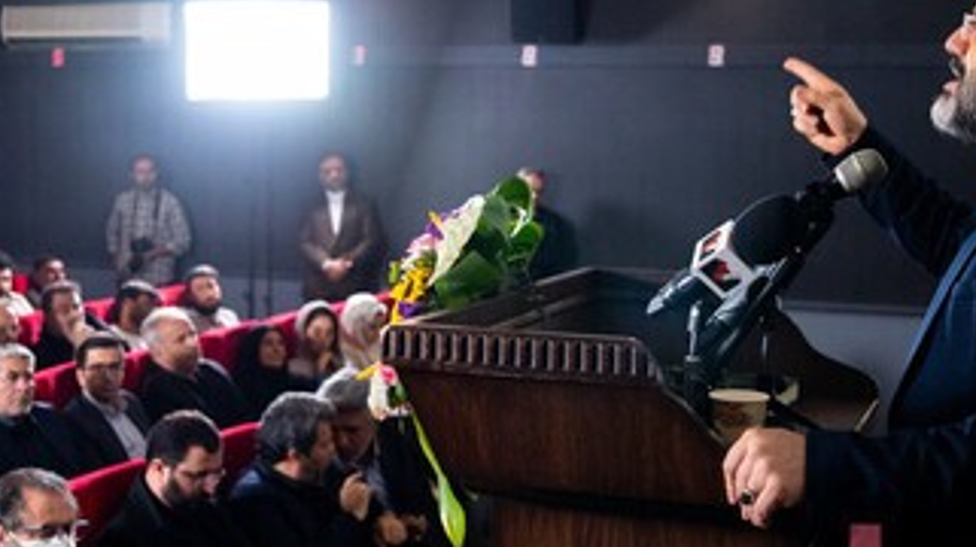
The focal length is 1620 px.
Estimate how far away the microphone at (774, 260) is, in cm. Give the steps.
Opposite edges: (872, 148), (688, 380)
Actual size across the view ≈ 33.5 cm
Size in pixels = √((872 − 688)² + (380 − 148)²) = 296 px
Distance = focal length × actual size ÷ size in pixels = 1620 × 33.5 ÷ 296 = 183.3 cm
